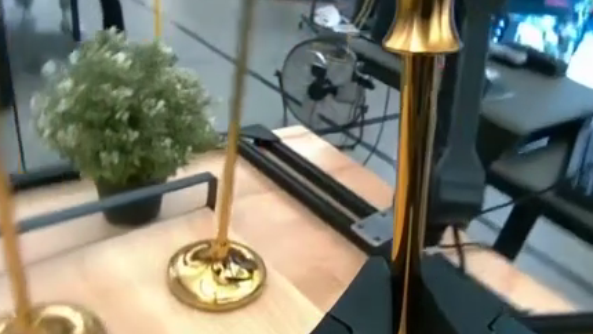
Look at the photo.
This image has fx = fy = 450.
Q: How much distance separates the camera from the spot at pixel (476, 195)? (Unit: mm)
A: ~504 millimetres
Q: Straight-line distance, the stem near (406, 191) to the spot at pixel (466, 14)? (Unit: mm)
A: ~442 millimetres
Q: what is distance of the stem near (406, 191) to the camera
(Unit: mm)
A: ~88 millimetres
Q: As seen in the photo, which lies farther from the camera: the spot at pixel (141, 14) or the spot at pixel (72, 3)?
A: The spot at pixel (141, 14)
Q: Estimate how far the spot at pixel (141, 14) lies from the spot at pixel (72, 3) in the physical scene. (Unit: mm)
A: ~936 millimetres
